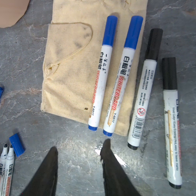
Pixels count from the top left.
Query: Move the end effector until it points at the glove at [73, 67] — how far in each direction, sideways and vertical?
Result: 8 mm to the left; 15 mm up
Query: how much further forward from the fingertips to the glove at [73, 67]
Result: 118 mm
